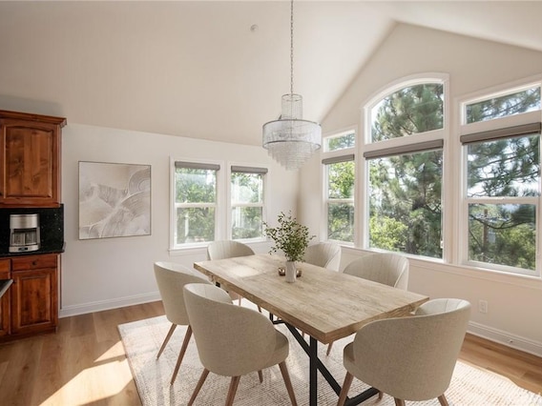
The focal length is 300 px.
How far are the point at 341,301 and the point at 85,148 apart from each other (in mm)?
3534

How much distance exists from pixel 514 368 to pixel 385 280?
1241 mm

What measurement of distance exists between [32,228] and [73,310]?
1105 millimetres

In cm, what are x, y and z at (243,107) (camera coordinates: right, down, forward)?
(-38, -137, 427)

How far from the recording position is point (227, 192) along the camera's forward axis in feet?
15.4

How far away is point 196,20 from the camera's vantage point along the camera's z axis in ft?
10.1

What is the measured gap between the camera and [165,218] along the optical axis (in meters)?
4.26

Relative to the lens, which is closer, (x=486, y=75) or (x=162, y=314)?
(x=486, y=75)

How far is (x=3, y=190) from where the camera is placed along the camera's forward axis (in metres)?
3.03

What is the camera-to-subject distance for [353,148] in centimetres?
441

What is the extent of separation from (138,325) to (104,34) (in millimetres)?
3034

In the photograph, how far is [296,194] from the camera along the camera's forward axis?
550cm

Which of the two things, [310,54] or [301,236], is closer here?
[301,236]

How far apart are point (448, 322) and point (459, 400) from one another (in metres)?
1.14

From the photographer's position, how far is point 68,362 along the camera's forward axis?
2601 millimetres

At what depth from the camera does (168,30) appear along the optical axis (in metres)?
3.11

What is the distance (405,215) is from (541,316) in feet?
5.38

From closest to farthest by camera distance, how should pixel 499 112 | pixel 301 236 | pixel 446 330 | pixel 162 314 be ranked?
pixel 446 330 < pixel 301 236 < pixel 499 112 < pixel 162 314

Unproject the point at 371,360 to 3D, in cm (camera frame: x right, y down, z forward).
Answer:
(52, 81, 151)

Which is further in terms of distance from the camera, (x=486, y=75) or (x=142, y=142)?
(x=142, y=142)

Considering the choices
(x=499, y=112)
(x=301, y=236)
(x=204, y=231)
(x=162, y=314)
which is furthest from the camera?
(x=204, y=231)

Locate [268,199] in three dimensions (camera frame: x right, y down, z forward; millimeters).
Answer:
(-32, -58, 5122)

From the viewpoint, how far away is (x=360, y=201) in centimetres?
428
